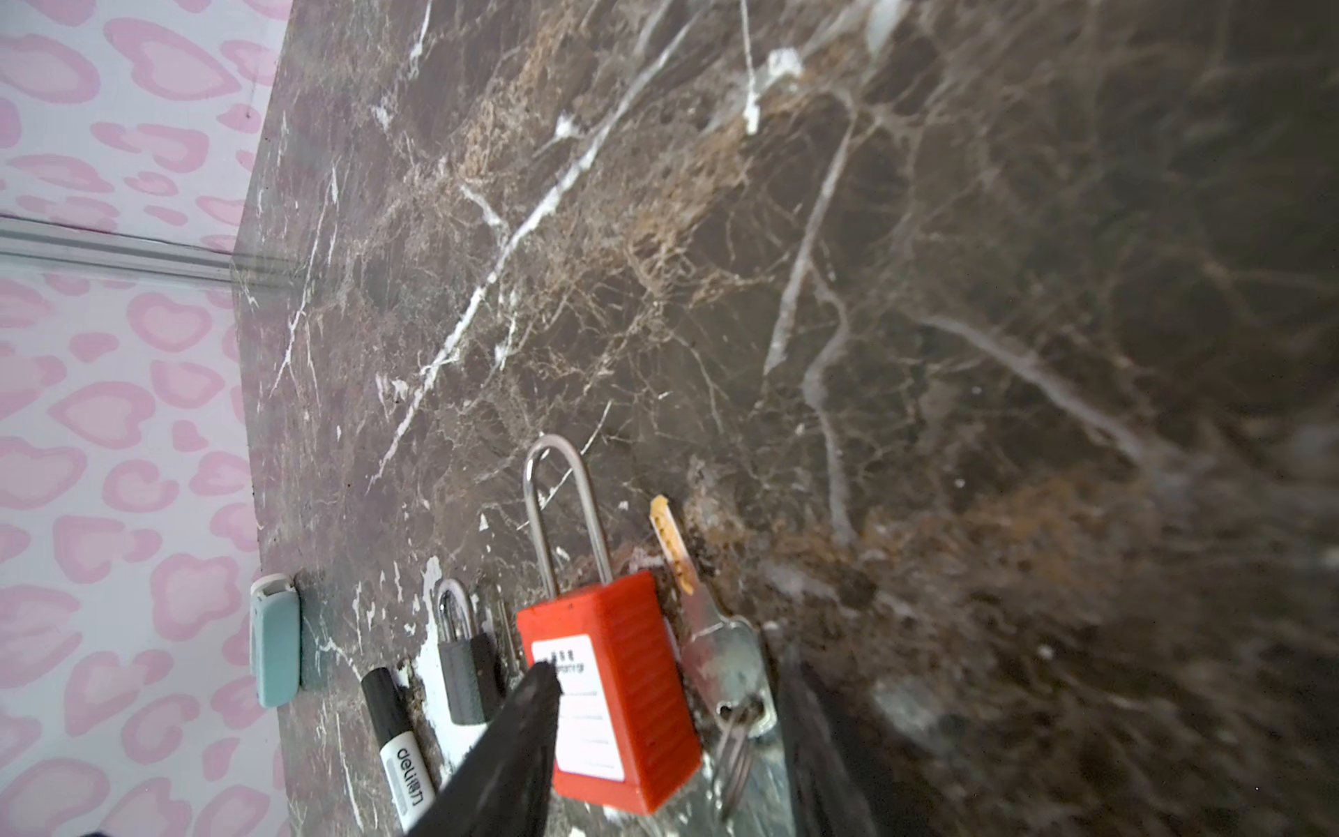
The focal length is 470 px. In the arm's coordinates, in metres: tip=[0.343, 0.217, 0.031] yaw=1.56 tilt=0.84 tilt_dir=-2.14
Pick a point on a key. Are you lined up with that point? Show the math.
Key: at (722, 652)
Going straight down, the gripper lands at: (723, 645)
Error right in the image: about -0.001 m
Error up in the image: about -0.001 m
Image right, in the arm's axes = (cos(yaw), sin(yaw)) = (cos(1.56), sin(1.56)) = (0.011, 1.000)
Image up, in the arm's axes = (-sin(yaw), cos(yaw)) = (-1.000, 0.011)
Move = error right * image right + error up * image up = -0.001 * (0.011, 1.000) + (-0.001) * (-1.000, 0.011) = (0.001, -0.001) m
New position = tip + move = (0.343, 0.217) + (0.001, -0.001) = (0.344, 0.216) m
Length of the move = sqrt(0.001^2 + (-0.001)^2) = 0.001 m
Lined up (within 0.02 m)? 0.001 < 0.02, so yes
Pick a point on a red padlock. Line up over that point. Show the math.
Red padlock: at (630, 751)
Going straight down, the gripper lands at: (723, 645)
Error right in the image: about -0.012 m
Error up in the image: about -0.019 m
Image right, in the arm's axes = (cos(yaw), sin(yaw)) = (cos(1.56), sin(1.56)) = (0.011, 1.000)
Image up, in the arm's axes = (-sin(yaw), cos(yaw)) = (-1.000, 0.011)
Move = error right * image right + error up * image up = -0.012 * (0.011, 1.000) + (-0.019) * (-1.000, 0.011) = (0.019, -0.012) m
New position = tip + move = (0.343, 0.217) + (0.019, -0.012) = (0.362, 0.205) m
Length of the move = sqrt(0.019^2 + (-0.012)^2) = 0.022 m
Lined up already (within 0.02 m)? 0.022 >= 0.02, so no
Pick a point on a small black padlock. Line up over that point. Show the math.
Small black padlock: at (467, 655)
Going straight down, the gripper lands at: (723, 645)
Error right in the image: about -0.108 m
Error up in the image: about -0.037 m
Image right, in the arm's axes = (cos(yaw), sin(yaw)) = (cos(1.56), sin(1.56)) = (0.011, 1.000)
Image up, in the arm's axes = (-sin(yaw), cos(yaw)) = (-1.000, 0.011)
Move = error right * image right + error up * image up = -0.108 * (0.011, 1.000) + (-0.037) * (-1.000, 0.011) = (0.036, -0.108) m
New position = tip + move = (0.343, 0.217) + (0.036, -0.108) = (0.379, 0.109) m
Length of the move = sqrt(0.036^2 + (-0.108)^2) = 0.114 m
Lined up already (within 0.02 m)? 0.114 >= 0.02, so no
